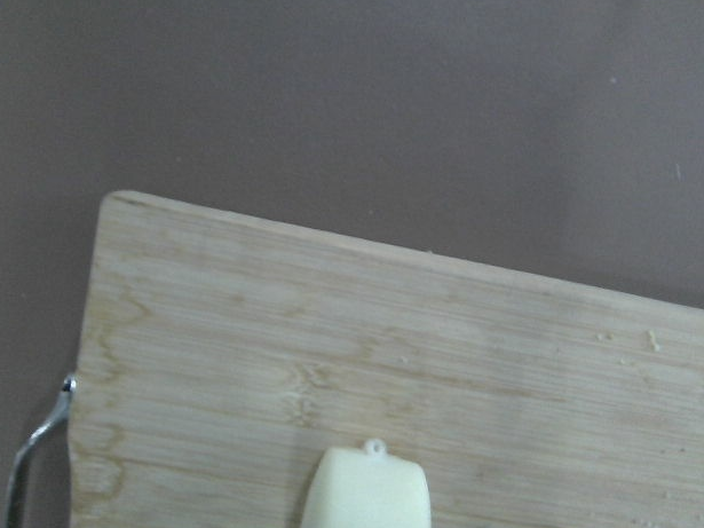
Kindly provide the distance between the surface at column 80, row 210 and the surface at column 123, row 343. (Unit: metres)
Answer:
It's about 0.047 m.
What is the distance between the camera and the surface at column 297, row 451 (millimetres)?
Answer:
Roughly 174 mm.
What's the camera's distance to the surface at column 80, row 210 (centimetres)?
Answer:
Maybe 17.5 cm.
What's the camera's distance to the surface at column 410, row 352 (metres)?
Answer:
I'd estimate 0.172 m.
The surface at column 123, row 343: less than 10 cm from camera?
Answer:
No.
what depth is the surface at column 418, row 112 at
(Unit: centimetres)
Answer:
The surface at column 418, row 112 sits about 17.8 cm away.
